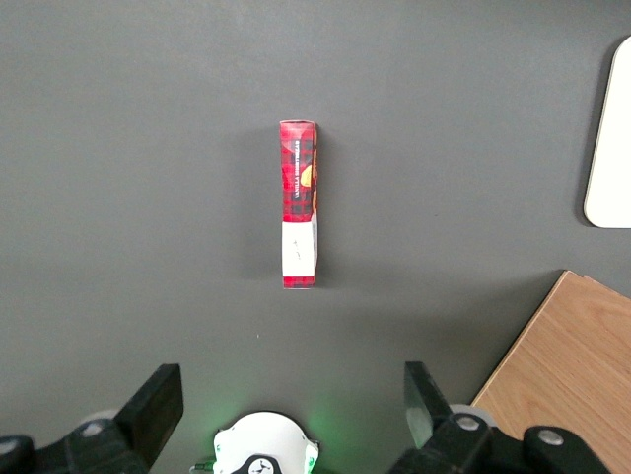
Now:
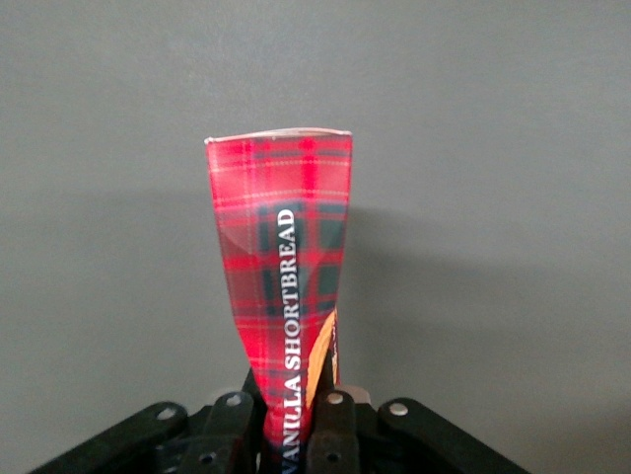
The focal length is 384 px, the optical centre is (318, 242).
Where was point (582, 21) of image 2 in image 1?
[471, 57]
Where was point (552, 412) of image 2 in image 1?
[457, 291]
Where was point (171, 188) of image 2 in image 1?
[235, 145]
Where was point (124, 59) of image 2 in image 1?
[213, 71]
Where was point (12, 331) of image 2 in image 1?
[137, 228]
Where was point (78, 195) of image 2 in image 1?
[181, 148]
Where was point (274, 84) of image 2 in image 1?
[297, 87]
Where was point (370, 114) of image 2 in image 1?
[350, 105]
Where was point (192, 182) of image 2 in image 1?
[247, 142]
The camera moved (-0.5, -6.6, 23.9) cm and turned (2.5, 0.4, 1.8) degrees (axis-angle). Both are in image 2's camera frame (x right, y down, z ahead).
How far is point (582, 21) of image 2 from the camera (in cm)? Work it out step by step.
Match in image 1: (471, 57)
Lens distortion: small
Corrected for the turn = (471, 57) rotated by (-2.5, -0.4, -1.8) degrees = (459, 73)
Shift in x = 459 - 582 = -123 px
Pixels from centre = 459 - 318 = 141 px
Depth = (focal length × move right - pixels from centre × move ahead) / shift = (384 × (-0.5) - 141 × 23.9) / (-123) = (-192 - 3369.9) / (-123) = -3561.9 / (-123) = 29.0 cm
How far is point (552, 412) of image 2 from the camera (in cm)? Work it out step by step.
Match in image 1: (457, 291)
Lens distortion: small
Corrected for the turn = (457, 291) rotated by (-2.5, -0.4, -1.8) degrees = (457, 304)
Shift in y = 304 - 412 = -108 px
Pixels from centre = 304 - 242 = 62 px
Depth = (focal length × move down - pixels from centre × move ahead) / shift = (384 × (-6.6) - 62 × 23.9) / (-108) = (-2534.4 - 1481.8) / (-108) = -4016.2 / (-108) = 37.2 cm
